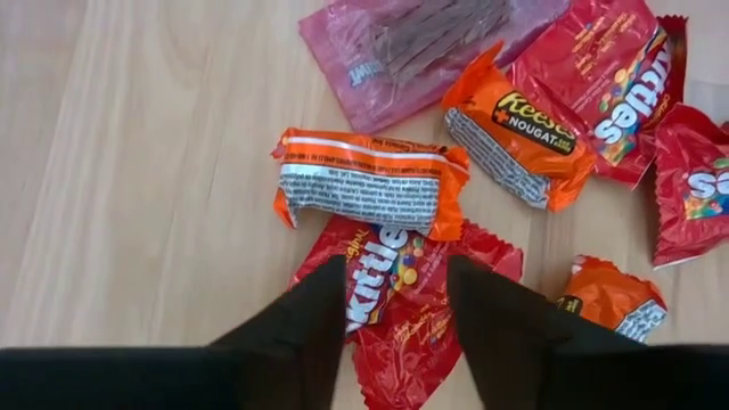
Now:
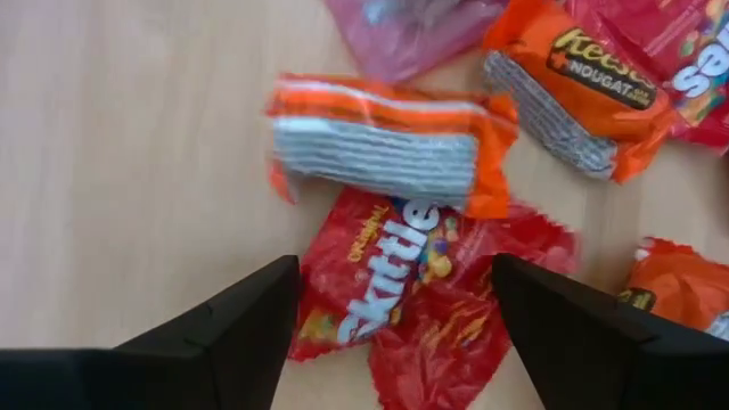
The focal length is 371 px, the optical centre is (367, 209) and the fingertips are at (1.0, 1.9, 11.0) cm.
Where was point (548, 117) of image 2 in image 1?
[496, 159]
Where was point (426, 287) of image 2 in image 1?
[398, 293]
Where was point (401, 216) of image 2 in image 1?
[378, 238]
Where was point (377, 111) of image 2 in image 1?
[360, 158]
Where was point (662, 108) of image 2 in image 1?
[581, 154]
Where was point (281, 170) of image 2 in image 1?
[286, 203]
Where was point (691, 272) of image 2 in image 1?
[609, 282]
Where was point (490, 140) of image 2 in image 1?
[448, 181]
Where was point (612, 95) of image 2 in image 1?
[542, 143]
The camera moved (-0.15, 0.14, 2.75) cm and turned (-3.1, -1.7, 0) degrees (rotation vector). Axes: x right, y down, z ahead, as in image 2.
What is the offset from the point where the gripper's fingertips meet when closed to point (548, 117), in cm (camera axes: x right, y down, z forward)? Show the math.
Match in image 1: (496, 159)
Lens distortion: small
With the camera's turn undone = (496, 159) rotated by (3.1, 1.7, 0) degrees = (510, 138)
Shift in x = 510 - 548 = -38 px
Pixels from centre = 510 - 367 = 143 px
Depth = (focal length × move right - pixels from centre × move ahead) / shift = (371 × (-0.15) - 143 × 2.75) / (-38) = (-55.65 - 393.25) / (-38) = -448.9 / (-38) = 11.8 cm
Right of the camera = (x - centre x) × depth / focal length = (548 - 367) × 11.8 / 371 = 5.8 cm
Down from the camera = (y - centre y) × depth / focal length = (117 - 209) × 11.8 / 371 = -2.9 cm
From the fingertips = (right, down, depth) - fingertips = (5.8, -2.9, 11.8) - (1.0, 1.9, 11.0) = (4.8, -4.8, 0.8) cm
Between the fingers? no
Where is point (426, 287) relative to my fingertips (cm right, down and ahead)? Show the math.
Match in image 1: (398, 293)
Lens distortion: small
With the camera's turn undone = (398, 293) rotated by (3.1, 1.7, 0) degrees = (409, 272)
Shift in x = 409 - 426 = -17 px
Pixels from centre = 409 - 367 = 42 px
Depth = (focal length × move right - pixels from centre × move ahead) / shift = (371 × (-0.15) - 42 × 2.75) / (-17) = (-55.65 - 115.5) / (-17) = -171.15 / (-17) = 10.1 cm
Right of the camera = (x - centre x) × depth / focal length = (426 - 367) × 10.1 / 371 = 1.6 cm
Down from the camera = (y - centre y) × depth / focal length = (287 - 209) × 10.1 / 371 = 2.1 cm
From the fingertips = (right, down, depth) - fingertips = (1.6, 2.1, 10.1) - (1.0, 1.9, 11.0) = (0.6, 0.2, -0.9) cm
Between the fingers? yes
